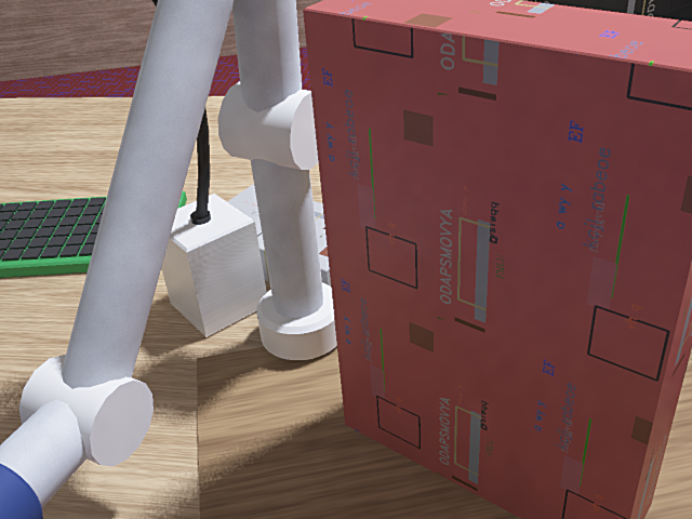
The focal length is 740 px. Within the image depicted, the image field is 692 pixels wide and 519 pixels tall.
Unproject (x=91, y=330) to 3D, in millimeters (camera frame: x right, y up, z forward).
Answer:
(-147, -41, 427)

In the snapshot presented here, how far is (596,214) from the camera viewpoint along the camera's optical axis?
0.318 metres

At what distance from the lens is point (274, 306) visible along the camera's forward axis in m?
0.590

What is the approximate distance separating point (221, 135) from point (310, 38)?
0.149 metres

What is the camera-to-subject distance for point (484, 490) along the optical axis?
0.464 metres

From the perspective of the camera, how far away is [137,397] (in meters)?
0.447

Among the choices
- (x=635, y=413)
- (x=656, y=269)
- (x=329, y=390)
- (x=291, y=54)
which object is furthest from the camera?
(x=329, y=390)

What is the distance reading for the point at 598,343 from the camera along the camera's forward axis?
351 mm

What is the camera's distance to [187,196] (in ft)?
2.723

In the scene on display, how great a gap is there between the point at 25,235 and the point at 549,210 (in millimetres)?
592

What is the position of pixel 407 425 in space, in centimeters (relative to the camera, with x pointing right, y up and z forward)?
(4.0, -10.8, 48.2)

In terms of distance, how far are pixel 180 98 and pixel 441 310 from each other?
0.187 m

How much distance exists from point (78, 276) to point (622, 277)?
543 mm

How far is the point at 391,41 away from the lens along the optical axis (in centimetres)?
33.9

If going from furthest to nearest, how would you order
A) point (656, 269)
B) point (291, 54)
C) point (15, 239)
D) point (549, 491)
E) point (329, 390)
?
point (15, 239) → point (329, 390) → point (291, 54) → point (549, 491) → point (656, 269)

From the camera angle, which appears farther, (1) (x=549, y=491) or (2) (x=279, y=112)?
(2) (x=279, y=112)

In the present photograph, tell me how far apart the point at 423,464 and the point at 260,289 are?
222 millimetres

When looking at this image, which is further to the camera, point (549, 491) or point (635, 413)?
point (549, 491)

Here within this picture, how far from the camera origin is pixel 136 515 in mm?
481

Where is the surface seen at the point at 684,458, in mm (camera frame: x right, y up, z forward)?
(222, -131, 485)

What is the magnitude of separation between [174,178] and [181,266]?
0.184 m

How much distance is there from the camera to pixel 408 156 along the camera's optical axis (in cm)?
36.7
